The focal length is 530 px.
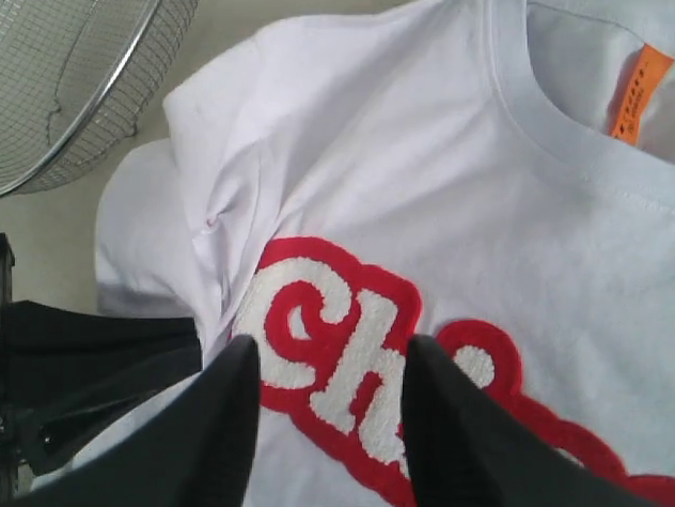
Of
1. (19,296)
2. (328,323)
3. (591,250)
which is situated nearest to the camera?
(591,250)

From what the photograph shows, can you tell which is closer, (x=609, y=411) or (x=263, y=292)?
(x=609, y=411)

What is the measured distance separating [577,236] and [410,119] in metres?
0.097

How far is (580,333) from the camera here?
0.692 ft

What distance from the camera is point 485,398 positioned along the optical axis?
92 millimetres

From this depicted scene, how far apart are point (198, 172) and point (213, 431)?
222 mm

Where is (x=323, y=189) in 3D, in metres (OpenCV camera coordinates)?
(-0.007, -0.033, 0.270)

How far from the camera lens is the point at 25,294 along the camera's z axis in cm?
38.8

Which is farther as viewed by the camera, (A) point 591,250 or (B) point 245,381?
(A) point 591,250

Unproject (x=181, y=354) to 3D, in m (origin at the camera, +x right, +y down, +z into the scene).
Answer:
(-0.060, 0.039, 0.204)

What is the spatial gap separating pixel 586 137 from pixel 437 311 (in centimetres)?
9.8

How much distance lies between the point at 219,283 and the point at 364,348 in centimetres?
8.7

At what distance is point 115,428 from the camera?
0.287m

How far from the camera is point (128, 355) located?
192mm

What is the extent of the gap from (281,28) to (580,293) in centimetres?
19.8

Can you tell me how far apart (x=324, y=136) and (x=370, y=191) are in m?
0.045

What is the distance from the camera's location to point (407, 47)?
277mm

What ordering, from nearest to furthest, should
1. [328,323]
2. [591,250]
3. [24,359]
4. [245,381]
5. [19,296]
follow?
[245,381] → [24,359] → [591,250] → [328,323] → [19,296]

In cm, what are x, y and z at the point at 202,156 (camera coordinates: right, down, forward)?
(-7.3, -5.2, 28.2)

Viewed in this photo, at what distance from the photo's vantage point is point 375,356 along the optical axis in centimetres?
24.9

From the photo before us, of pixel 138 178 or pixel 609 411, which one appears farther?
pixel 138 178

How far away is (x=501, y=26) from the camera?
258mm

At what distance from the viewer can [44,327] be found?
0.187 meters
